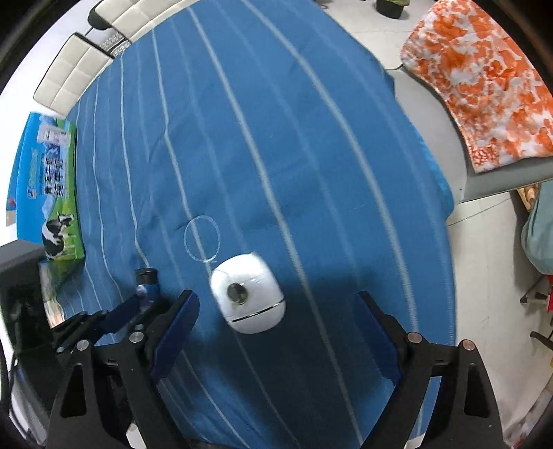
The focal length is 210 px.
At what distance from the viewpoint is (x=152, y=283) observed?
17.7 cm

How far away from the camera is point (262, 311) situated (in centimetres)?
14.8

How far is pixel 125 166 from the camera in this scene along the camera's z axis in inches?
7.42

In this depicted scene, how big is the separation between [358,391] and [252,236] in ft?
0.574

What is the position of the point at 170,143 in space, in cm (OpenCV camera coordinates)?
(-9.9, -8.7, 17.3)

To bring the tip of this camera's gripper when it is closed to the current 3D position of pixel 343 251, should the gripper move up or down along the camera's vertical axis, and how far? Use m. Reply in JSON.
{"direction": "up", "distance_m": 0.025}

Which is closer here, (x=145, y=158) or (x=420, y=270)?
(x=420, y=270)

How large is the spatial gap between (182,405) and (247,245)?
9.49 inches

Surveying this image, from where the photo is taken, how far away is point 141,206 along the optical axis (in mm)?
184

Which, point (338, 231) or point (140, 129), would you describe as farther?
point (140, 129)

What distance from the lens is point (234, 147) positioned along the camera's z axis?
16.0 centimetres

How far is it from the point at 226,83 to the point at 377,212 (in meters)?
0.172

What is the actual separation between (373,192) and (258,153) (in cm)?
9.0

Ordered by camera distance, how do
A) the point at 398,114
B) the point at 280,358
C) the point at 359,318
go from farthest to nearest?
the point at 280,358, the point at 398,114, the point at 359,318

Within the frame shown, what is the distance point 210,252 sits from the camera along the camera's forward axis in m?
0.170

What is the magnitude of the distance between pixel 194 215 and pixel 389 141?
168mm

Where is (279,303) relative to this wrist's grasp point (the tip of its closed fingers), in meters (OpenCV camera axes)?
(0.002, 0.013, 0.020)

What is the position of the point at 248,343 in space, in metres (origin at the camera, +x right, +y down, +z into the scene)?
(-0.023, 0.093, 0.168)

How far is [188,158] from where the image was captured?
17.0 cm

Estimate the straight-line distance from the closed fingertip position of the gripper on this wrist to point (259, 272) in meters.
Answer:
0.027

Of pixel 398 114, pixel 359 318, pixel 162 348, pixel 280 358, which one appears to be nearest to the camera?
pixel 162 348

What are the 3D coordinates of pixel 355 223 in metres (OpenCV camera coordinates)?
(0.058, -0.008, 0.145)

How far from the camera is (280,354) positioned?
0.162 meters

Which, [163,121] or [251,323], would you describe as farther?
[163,121]

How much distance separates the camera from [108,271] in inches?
8.02

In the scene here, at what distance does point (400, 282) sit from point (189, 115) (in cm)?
23.1

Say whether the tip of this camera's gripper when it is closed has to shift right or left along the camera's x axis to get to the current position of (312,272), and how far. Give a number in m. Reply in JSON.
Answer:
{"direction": "right", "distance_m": 0.027}
